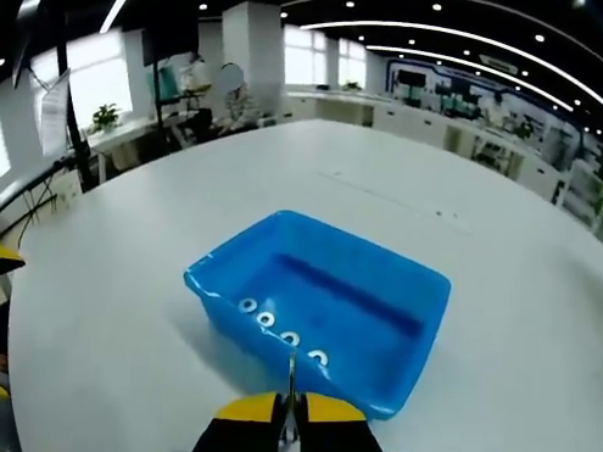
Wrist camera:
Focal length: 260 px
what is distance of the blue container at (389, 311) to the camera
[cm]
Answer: Roughly 20.2 centimeters.
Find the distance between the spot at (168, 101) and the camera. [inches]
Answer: Roughly 57.3 inches.
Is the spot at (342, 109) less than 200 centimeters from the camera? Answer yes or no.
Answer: No.
